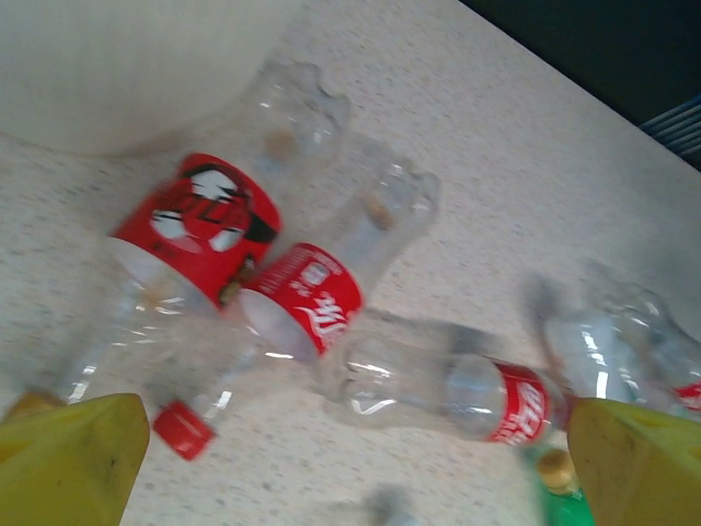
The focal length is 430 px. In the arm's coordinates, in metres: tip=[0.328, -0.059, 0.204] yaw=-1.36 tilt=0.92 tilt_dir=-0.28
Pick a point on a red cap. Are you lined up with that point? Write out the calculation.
Red cap: pixel (179, 424)
Going straight down, the gripper lands at: (205, 405)
Error right in the picture ≈ -0.012 m
Error up in the picture ≈ -0.009 m
Picture right, in the arm's axes = (cos(yaw), sin(yaw)) = (cos(-1.36), sin(-1.36)) = (0.209, -0.978)
Picture up, in the arm's axes = (-sin(yaw), cos(yaw)) = (0.978, 0.209)
Move = error right * picture right + error up * picture up = -0.012 * (0.209, -0.978) + (-0.009) * (0.978, 0.209) = (-0.011, 0.010) m
Target = tip + move = (0.328, -0.059) + (-0.011, 0.010) = (0.317, -0.049) m
Length of the move = sqrt((-0.011)^2 + 0.010^2) = 0.015 m
Lined up (within 0.02 m)? 0.015 < 0.02, so yes
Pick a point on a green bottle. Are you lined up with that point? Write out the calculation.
Green bottle: pixel (563, 498)
Going straight down, the gripper lands at: (205, 405)
Error right in the picture ≈ 0.287 m
Error up in the picture ≈ -0.073 m
Picture right, in the arm's axes = (cos(yaw), sin(yaw)) = (cos(-1.36), sin(-1.36)) = (0.209, -0.978)
Picture up, in the arm's axes = (-sin(yaw), cos(yaw)) = (0.978, 0.209)
Move = error right * picture right + error up * picture up = 0.287 * (0.209, -0.978) + (-0.073) * (0.978, 0.209) = (-0.011, -0.296) m
Target = tip + move = (0.328, -0.059) + (-0.011, -0.296) = (0.317, -0.355) m
Length of the move = sqrt((-0.011)^2 + (-0.296)^2) = 0.296 m
Lined up (within 0.02 m)? 0.296 >= 0.02, so no
